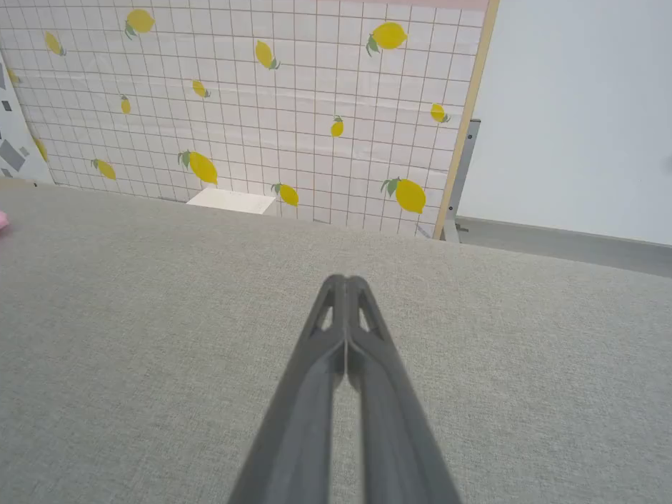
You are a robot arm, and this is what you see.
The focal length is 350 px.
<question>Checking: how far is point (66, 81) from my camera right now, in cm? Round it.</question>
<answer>Approx. 84 centimeters.</answer>
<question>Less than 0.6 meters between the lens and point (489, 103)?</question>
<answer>No.</answer>
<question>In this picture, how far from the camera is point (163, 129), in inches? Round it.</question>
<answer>Approx. 34 inches.</answer>
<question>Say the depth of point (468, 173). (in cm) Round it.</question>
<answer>Approx. 91 centimeters.</answer>
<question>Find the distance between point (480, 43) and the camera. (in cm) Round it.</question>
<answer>Approx. 63 centimeters.</answer>
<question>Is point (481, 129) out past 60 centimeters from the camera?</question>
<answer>Yes.</answer>
